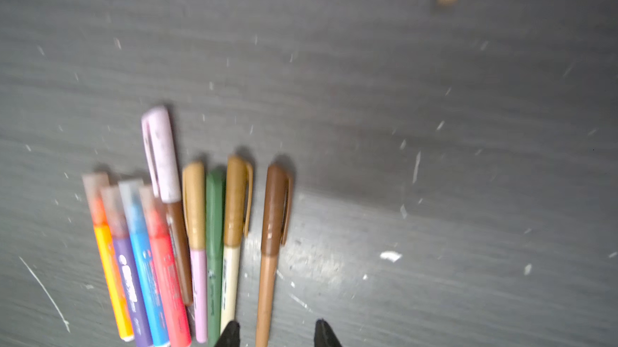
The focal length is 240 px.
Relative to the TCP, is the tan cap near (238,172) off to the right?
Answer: No
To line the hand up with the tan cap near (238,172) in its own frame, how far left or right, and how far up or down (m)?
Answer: 0.025 m left; 0.032 m up
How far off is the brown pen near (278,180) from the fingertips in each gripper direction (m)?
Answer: 0.001 m right; 0.028 m up; 0.077 m forward
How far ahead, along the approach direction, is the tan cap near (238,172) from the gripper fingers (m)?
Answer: Approximately 0.083 m
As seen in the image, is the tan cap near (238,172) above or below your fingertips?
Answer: Above
